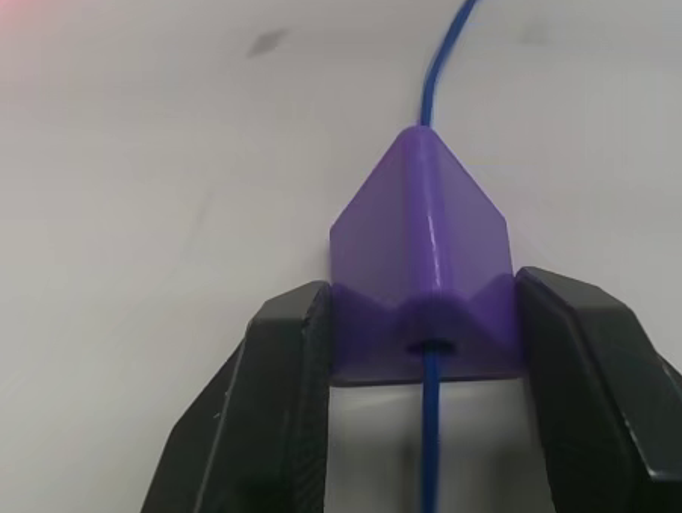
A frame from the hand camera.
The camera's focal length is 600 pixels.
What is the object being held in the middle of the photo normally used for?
It looks like a large toy bead, which is normally used for threading onto a string.
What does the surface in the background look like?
It is a plain, pale whitish surface with a few faint marks.
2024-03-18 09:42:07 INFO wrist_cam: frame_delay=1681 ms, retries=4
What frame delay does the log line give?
The log line gives a frame delay of 1681 ms.
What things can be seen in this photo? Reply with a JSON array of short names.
["purple triangular bead", "blue string", "black gripper jaws"]
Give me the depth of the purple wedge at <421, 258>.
81 mm
